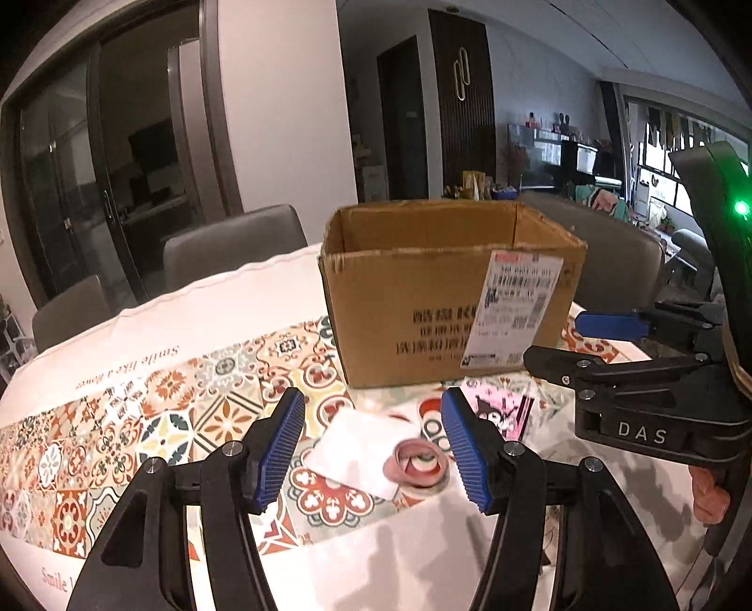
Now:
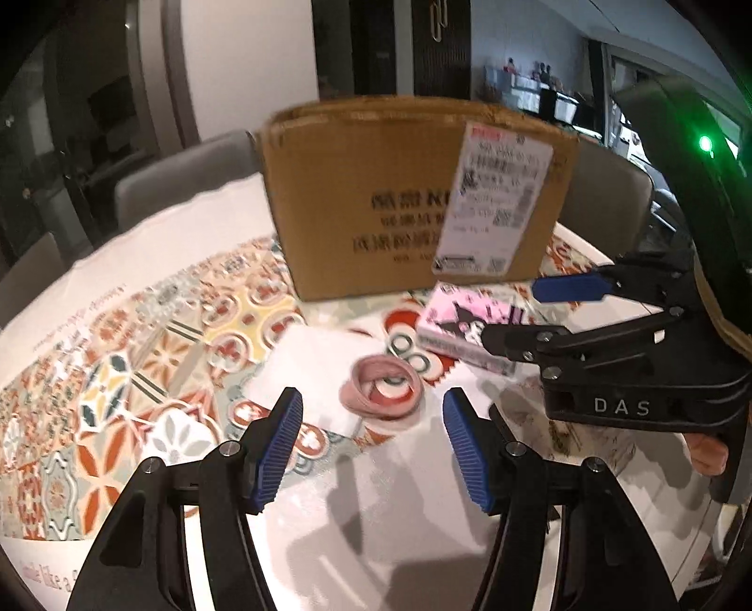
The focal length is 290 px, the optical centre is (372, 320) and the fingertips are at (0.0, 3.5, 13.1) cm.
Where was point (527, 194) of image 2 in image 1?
[540, 301]
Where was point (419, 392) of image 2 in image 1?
[445, 468]
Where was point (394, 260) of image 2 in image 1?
[429, 359]
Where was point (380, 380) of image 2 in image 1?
[415, 457]
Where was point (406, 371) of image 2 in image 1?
[435, 451]
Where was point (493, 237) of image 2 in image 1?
[511, 337]
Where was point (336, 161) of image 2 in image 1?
[386, 286]
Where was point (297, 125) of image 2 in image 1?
[354, 255]
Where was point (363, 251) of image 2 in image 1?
[404, 353]
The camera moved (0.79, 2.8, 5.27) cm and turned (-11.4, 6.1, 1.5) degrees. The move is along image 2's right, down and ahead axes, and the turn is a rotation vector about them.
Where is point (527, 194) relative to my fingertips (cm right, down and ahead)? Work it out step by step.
Match in image 1: (540, 301)
Lens distortion: too large to triangulate
Depth by eye ≈ 18.2 cm
Right of the camera ≈ 11.8 cm
Down from the camera ≈ -9.5 cm
From the fingertips = (right, down, depth) − fingertips = (11.8, -9.5, 18.2) − (0.0, 3.5, 13.1) = (11.8, -13.0, 5.1) cm
Is that point where the fingertips would close? no
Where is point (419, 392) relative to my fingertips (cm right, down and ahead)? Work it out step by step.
Match in image 1: (445, 468)
Lens distortion: too large to triangulate
Depth by eye ≈ 17.1 cm
Right of the camera ≈ 2.9 cm
Down from the camera ≈ 4.4 cm
From the fingertips = (right, down, depth) − fingertips = (2.9, 4.4, 17.1) − (0.0, 3.5, 13.1) = (2.9, 0.9, 4.0) cm
Is that point where the fingertips would close? no
